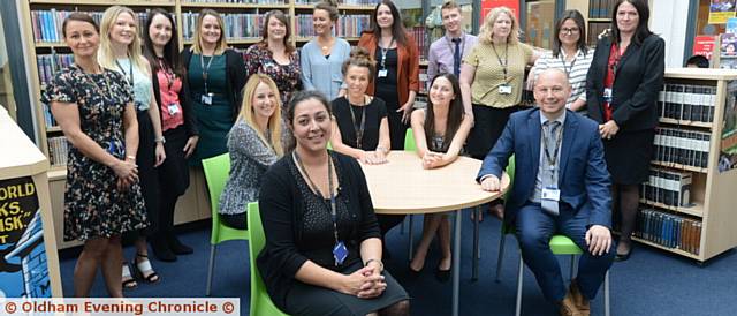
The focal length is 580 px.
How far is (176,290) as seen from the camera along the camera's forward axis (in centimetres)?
336

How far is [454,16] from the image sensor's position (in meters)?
4.40

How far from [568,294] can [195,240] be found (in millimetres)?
2619

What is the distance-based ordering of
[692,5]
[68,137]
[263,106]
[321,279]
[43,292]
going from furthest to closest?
[692,5]
[263,106]
[68,137]
[321,279]
[43,292]

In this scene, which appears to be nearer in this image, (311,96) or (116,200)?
(311,96)

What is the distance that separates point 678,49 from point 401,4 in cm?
280

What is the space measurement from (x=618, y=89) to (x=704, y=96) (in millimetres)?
473

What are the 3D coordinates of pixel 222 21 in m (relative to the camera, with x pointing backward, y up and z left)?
(-4.28, 1.01, 1.08)

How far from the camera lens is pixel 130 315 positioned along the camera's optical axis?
279 centimetres

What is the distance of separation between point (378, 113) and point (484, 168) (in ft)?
2.94

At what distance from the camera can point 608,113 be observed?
3.63 metres

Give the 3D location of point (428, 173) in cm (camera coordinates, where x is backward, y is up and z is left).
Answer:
(-294, -8, -31)

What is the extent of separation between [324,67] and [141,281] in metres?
1.93

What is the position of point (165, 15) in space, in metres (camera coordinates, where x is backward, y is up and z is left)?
(-3.54, 0.87, 1.24)

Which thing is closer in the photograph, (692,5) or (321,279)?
(321,279)

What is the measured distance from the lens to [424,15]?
5938 mm

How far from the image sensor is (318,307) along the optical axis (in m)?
1.97

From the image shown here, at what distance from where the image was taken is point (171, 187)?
3777mm

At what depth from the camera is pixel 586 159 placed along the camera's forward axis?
279cm

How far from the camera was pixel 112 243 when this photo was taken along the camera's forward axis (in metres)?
2.81

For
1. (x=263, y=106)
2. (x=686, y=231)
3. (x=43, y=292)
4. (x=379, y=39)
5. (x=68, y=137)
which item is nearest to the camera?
(x=43, y=292)

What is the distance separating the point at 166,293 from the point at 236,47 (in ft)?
7.45

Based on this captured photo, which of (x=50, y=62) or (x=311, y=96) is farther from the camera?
(x=50, y=62)
